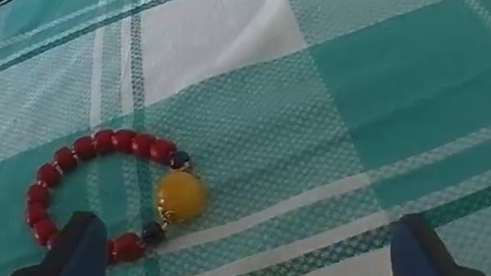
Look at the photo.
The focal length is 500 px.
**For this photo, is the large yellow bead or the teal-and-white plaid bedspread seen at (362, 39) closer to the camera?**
The large yellow bead.

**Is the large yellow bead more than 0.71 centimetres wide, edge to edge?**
Yes.

